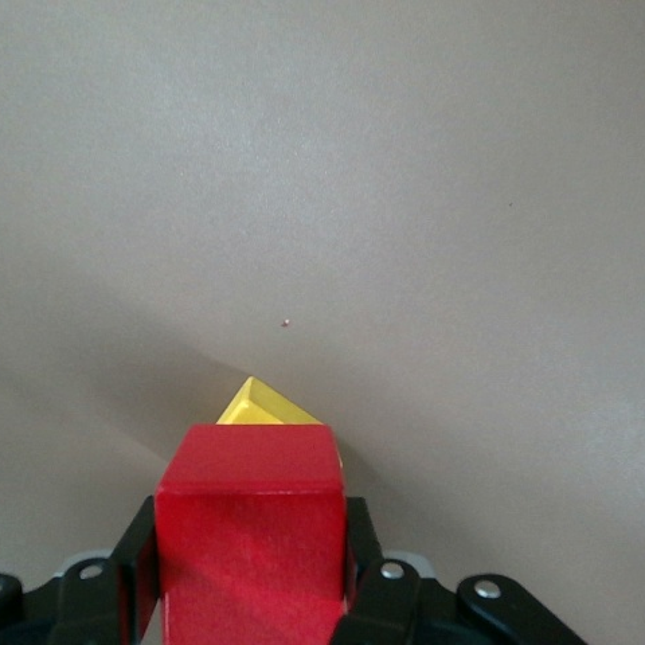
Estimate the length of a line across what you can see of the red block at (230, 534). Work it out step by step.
Physical size ≈ 4.9 cm
Edge pixels: (157, 534), (344, 534)
Size in pixels = 344 − 157 = 187 px
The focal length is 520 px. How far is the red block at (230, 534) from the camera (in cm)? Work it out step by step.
Distance from the camera = focal length × physical size ÷ size in pixels = 520 × 4.9 ÷ 187 = 13.6 cm
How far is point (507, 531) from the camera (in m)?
0.263
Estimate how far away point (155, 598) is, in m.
0.139
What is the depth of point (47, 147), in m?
0.238
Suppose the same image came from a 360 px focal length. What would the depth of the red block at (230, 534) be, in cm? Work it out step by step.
Distance from the camera = focal length × physical size ÷ size in pixels = 360 × 4.9 ÷ 187 = 9.4 cm
